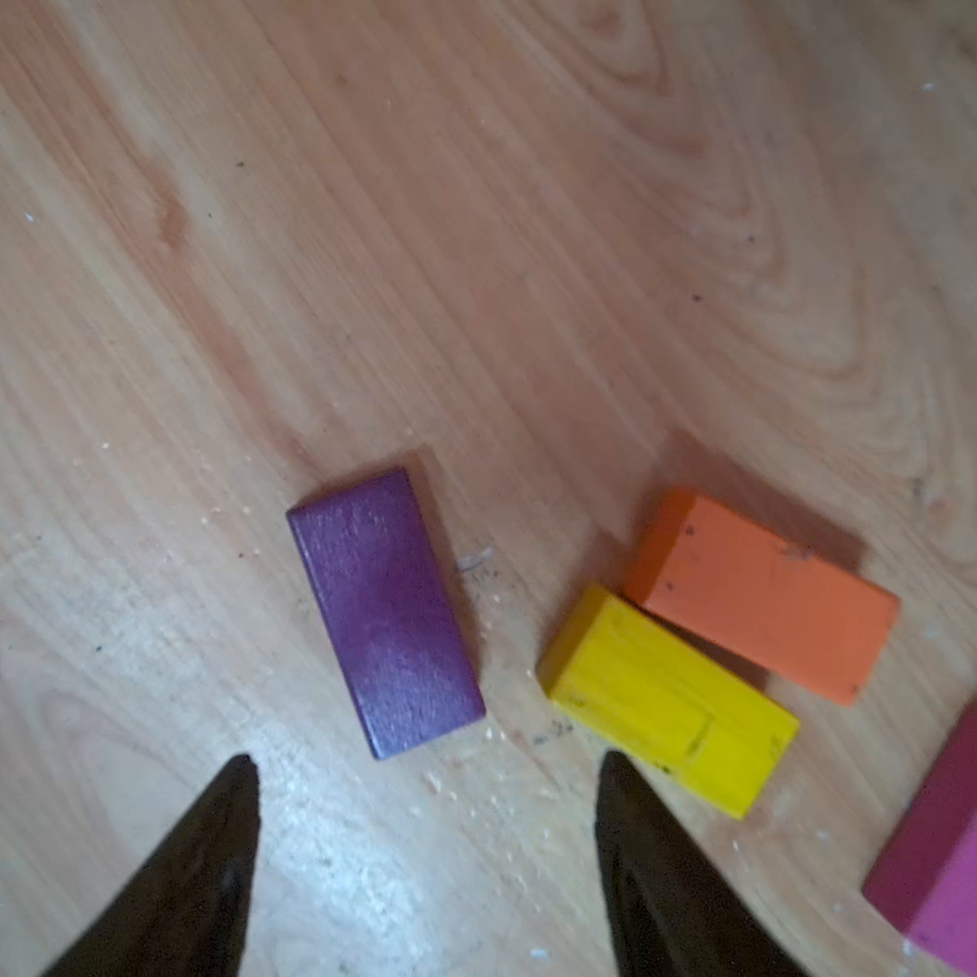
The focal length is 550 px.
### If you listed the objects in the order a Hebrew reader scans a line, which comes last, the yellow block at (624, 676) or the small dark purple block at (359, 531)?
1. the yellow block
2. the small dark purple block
2

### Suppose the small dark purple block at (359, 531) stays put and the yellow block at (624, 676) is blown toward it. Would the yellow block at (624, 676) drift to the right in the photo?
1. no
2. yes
1

